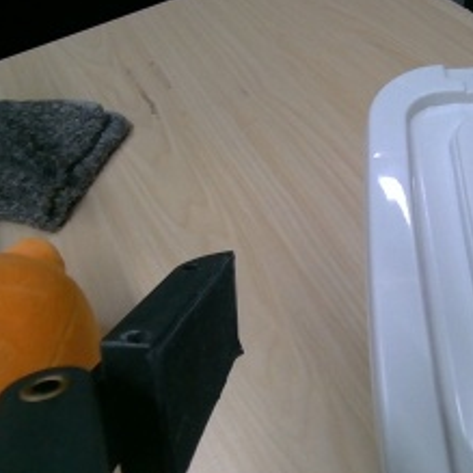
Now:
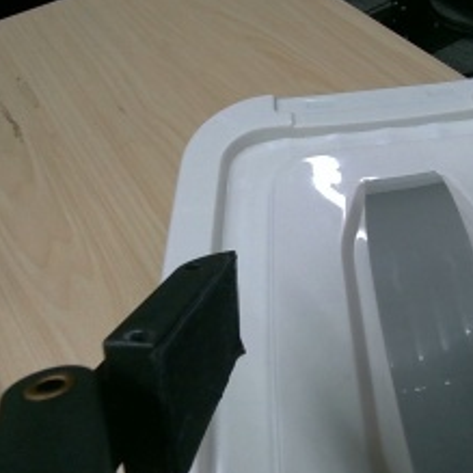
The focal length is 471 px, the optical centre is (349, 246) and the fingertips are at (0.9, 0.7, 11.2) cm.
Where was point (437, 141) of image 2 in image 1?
out of view
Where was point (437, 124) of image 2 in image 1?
out of view
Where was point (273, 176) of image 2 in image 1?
[450, 134]
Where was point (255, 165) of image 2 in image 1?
[432, 124]
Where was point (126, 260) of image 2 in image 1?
[257, 223]
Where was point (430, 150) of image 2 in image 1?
out of view
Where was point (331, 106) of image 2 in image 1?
out of view
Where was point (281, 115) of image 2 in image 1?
[453, 82]
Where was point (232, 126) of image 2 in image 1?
[410, 89]
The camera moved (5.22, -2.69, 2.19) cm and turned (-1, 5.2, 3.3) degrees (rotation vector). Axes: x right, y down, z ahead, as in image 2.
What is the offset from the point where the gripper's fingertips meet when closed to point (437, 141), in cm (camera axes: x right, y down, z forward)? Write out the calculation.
In image 1: out of view, so can't triangulate
Depth ~ 19.8 cm
Right of the camera = (x - centre x) * depth / focal length = (437 - 349) * 19.8 / 471 = 3.7 cm
Down from the camera = (y - centre y) * depth / focal length = (141 - 246) * 19.8 / 471 = -4.4 cm
Offset = (right, down, depth) - fingertips = (3.7, -4.4, 19.8) - (0.9, 0.7, 11.2) = (2.8, -5.1, 8.6) cm
Between the fingers? no
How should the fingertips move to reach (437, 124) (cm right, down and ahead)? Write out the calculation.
In image 1: out of view, so can't triangulate
Depth ~ 20.1 cm
Right of the camera = (x - centre x) * depth / focal length = (437 - 349) * 20.1 / 471 = 3.8 cm
Down from the camera = (y - centre y) * depth / focal length = (124 - 246) * 20.1 / 471 = -5.2 cm
Offset = (right, down, depth) - fingertips = (3.8, -5.2, 20.1) - (0.9, 0.7, 11.2) = (2.9, -5.9, 8.9) cm
Between the fingers? no
